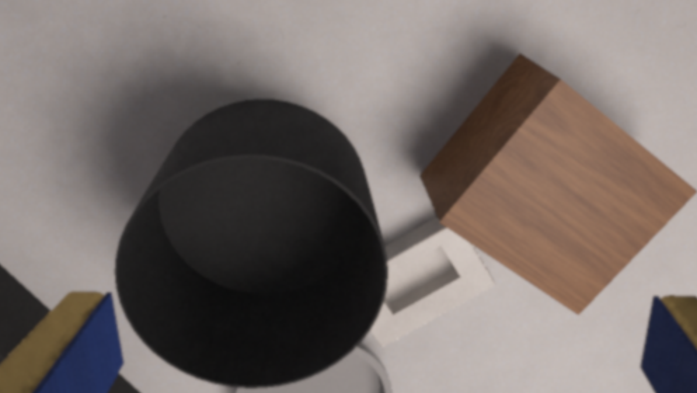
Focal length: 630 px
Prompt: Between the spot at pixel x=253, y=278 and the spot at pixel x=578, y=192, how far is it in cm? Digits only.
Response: 15

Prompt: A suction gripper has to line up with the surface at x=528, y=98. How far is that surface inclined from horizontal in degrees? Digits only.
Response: 90

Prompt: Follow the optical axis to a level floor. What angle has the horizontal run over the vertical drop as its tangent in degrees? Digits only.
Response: 25

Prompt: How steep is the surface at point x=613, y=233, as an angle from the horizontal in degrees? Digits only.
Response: 0

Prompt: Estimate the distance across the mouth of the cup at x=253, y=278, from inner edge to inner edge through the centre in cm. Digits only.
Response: 9

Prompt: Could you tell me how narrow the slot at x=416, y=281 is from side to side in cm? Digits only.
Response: 2

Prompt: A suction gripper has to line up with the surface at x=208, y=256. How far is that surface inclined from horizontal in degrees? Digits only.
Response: 0

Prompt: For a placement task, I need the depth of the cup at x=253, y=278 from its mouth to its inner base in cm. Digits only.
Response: 6

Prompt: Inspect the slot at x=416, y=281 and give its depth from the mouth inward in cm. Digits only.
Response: 1

